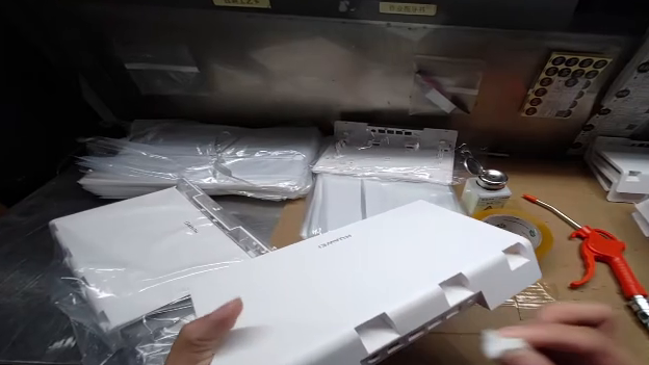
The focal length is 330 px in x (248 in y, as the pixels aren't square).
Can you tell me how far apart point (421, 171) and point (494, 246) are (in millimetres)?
300

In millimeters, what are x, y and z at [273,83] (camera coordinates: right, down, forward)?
(-98, -279, 795)

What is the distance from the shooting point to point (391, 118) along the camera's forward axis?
660 millimetres

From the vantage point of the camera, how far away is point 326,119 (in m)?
0.661

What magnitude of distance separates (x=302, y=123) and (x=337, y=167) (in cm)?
17.8

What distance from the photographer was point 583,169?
54.1 cm

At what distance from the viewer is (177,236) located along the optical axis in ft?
1.397

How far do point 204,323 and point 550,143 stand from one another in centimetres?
66.3

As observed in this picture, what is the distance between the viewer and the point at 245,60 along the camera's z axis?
827mm

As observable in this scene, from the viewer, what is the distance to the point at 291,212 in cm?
51.9

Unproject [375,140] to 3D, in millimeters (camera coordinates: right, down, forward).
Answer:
(94, -101, 603)

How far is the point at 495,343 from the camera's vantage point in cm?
12.4

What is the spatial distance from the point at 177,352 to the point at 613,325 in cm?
22.6

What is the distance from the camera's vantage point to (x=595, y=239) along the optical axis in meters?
0.372

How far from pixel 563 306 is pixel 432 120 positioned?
56.4 cm

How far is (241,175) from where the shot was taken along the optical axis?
0.539 m

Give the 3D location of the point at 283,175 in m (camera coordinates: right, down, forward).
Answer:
(-0.056, -0.011, 0.529)
